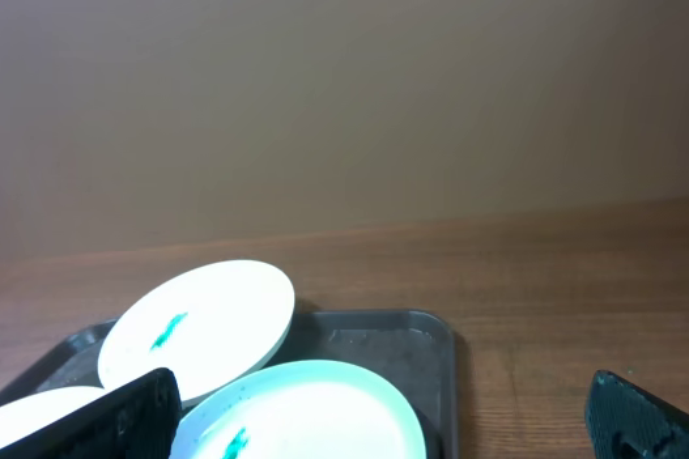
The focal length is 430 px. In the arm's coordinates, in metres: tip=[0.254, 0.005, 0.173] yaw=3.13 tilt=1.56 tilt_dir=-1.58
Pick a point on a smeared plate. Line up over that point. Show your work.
Smeared plate: pixel (11, 423)
Spot straight below the gripper: below the picture
Offset right in the picture ≈ -0.330 m
Offset up in the picture ≈ 0.174 m
Picture right, in the arm's axes = (cos(yaw), sin(yaw)) = (cos(3.13), sin(3.13)) = (-1.000, 0.012)
Picture up, in the arm's axes = (-sin(yaw), cos(yaw)) = (-0.012, -1.000)
Move = offset right · picture right + offset up · picture up = -0.330 · (-1.000, 0.012) + 0.174 · (-0.012, -1.000) = (0.328, -0.178) m
Target = tip + move = (0.254, 0.005) + (0.328, -0.178) = (0.582, -0.173) m
Distance to move = √(0.328² + (-0.178)²) = 0.373 m
Already lined up (within 0.02 m)? 0.373 ≥ 0.02, so no
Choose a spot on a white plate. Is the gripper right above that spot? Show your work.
White plate: pixel (205, 327)
Spot straight below the gripper: below the picture
Offset right in the picture ≈ -0.205 m
Offset up in the picture ≈ 0.279 m
Picture right, in the arm's axes = (cos(yaw), sin(yaw)) = (cos(3.13), sin(3.13)) = (-1.000, 0.012)
Picture up, in the arm's axes = (-sin(yaw), cos(yaw)) = (-0.012, -1.000)
Move = offset right · picture right + offset up · picture up = -0.205 · (-1.000, 0.012) + 0.279 · (-0.012, -1.000) = (0.202, -0.281) m
Target = tip + move = (0.254, 0.005) + (0.202, -0.281) = (0.456, -0.276) m
Distance to move = √(0.202² + (-0.281)²) = 0.346 m
Lined up (within 0.02 m)? 0.346 ≥ 0.02, so no
